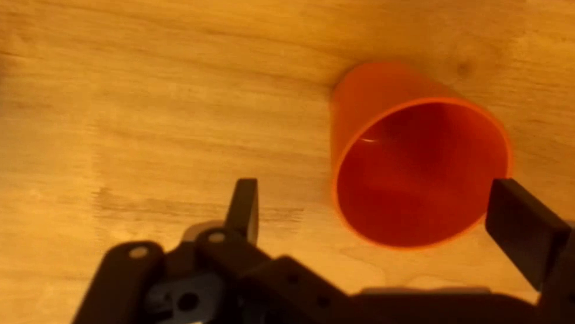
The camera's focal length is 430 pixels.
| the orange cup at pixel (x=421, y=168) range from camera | 8.7 inches |
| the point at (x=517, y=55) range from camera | 9.3 inches |
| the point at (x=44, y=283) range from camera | 12.3 inches |
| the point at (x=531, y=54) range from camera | 9.3 inches |
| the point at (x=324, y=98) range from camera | 9.7 inches |
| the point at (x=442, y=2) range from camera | 8.6 inches |
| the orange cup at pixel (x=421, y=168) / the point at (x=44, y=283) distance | 10.7 inches |
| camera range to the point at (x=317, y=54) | 9.1 inches |
